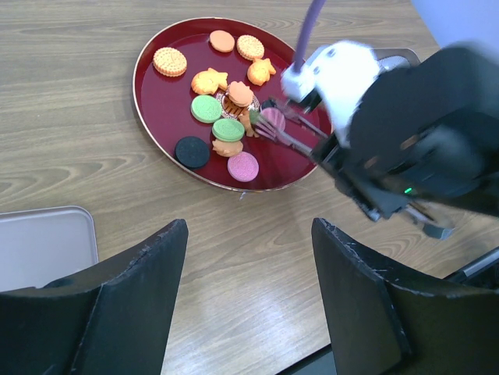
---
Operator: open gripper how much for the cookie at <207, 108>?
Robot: approx. 4.3 cm
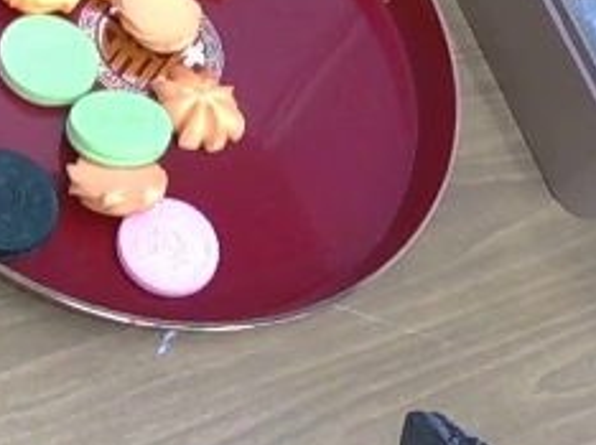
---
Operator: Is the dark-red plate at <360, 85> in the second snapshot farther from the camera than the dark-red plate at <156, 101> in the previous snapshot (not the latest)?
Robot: yes
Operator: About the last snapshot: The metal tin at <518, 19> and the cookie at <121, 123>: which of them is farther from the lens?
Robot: the metal tin
